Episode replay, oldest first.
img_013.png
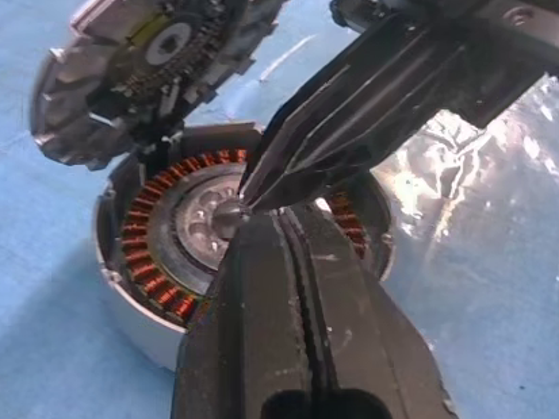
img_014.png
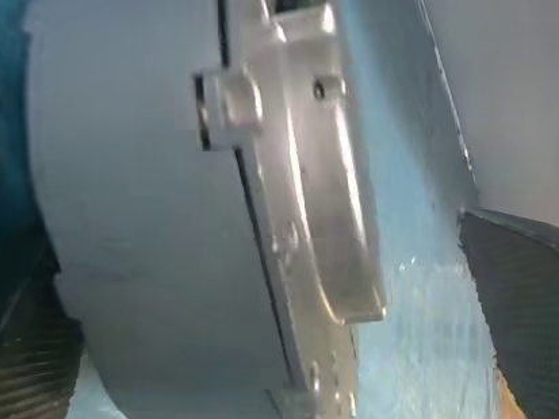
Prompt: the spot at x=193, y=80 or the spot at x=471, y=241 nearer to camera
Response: spot at x=193, y=80

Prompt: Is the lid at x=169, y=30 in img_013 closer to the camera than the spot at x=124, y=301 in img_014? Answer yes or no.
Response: no

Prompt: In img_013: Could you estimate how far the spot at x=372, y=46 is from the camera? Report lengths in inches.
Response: 6.1

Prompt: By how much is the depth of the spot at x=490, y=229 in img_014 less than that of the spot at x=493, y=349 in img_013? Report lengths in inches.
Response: 3.1

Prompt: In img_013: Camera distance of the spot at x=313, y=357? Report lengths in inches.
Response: 2.6

